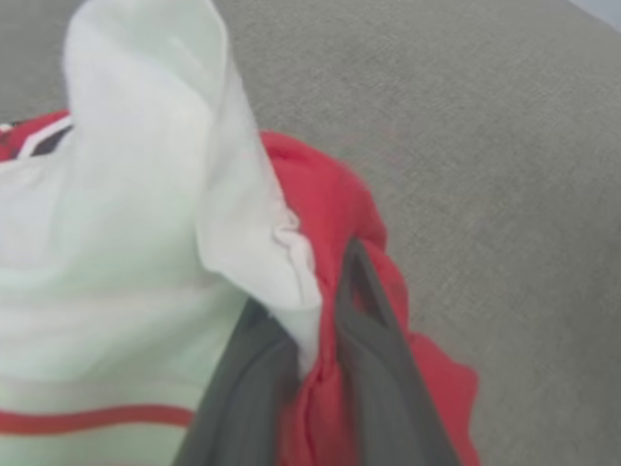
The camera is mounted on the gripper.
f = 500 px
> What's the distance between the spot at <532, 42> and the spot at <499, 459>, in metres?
0.290 m.
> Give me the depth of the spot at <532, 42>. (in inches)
13.5 in.
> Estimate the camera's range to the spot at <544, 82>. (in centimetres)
31.5 cm.
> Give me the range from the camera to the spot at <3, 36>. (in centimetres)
24.5 cm.
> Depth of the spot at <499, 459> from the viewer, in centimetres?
17.1 cm.
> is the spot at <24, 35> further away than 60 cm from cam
No.
